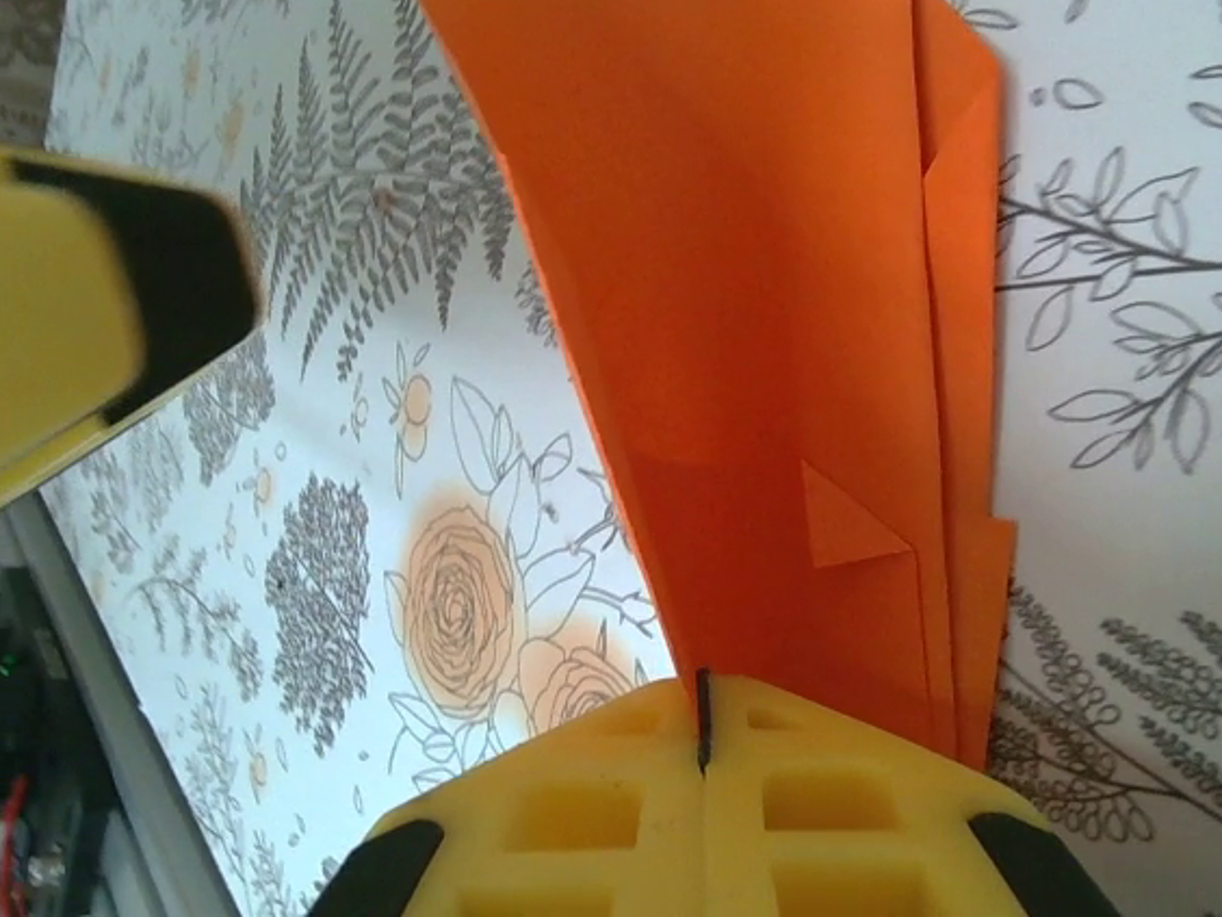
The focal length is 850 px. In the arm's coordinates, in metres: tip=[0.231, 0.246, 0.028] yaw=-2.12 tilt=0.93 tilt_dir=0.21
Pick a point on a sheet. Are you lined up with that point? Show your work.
Sheet: pixel (356, 569)
Spot straight below the gripper: (797, 697)
Offset right in the image: about -0.118 m
Offset up in the image: about 0.015 m
Image right, in the arm's axes = (cos(yaw), sin(yaw)) = (cos(-2.12), sin(-2.12)) = (-0.522, -0.853)
Image up, in the arm's axes = (-sin(yaw), cos(yaw)) = (0.853, -0.522)
Move = offset right * image right + offset up * image up = -0.118 * (-0.522, -0.853) + 0.015 * (0.853, -0.522) = (0.074, 0.093) m
New position = tip + move = (0.231, 0.246) + (0.074, 0.093) = (0.305, 0.339) m
Distance to move = sqrt(0.074^2 + 0.093^2) = 0.119 m
Lined up (within 0.02 m)? 0.119 >= 0.02, so no
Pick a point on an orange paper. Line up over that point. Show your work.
Orange paper: pixel (683, 50)
Spot straight below the gripper: (797, 697)
Offset right in the image: about -0.005 m
Offset up in the image: about 0.085 m
Image right, in the arm's axes = (cos(yaw), sin(yaw)) = (cos(-2.12), sin(-2.12)) = (-0.522, -0.853)
Image up, in the arm's axes = (-sin(yaw), cos(yaw)) = (0.853, -0.522)
Move = offset right * image right + offset up * image up = -0.005 * (-0.522, -0.853) + 0.085 * (0.853, -0.522) = (0.075, -0.040) m
New position = tip + move = (0.231, 0.246) + (0.075, -0.040) = (0.306, 0.206) m
Distance to move = sqrt(0.075^2 + (-0.040)^2) = 0.085 m
Already lined up (within 0.02 m)? 0.085 >= 0.02, so no
